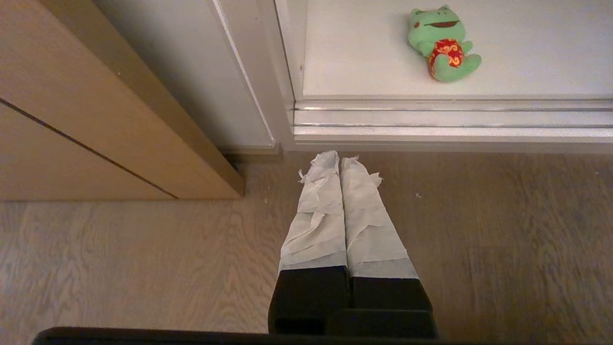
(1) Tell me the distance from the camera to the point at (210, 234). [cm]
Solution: Close to 71.0cm.
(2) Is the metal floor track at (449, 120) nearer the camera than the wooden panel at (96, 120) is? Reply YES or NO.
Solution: NO
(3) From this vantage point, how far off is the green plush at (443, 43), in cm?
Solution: It's 65.9cm away.
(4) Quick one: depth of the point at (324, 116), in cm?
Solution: Estimated at 71.3cm.
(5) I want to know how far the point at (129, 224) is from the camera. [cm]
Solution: 73.4cm or so.
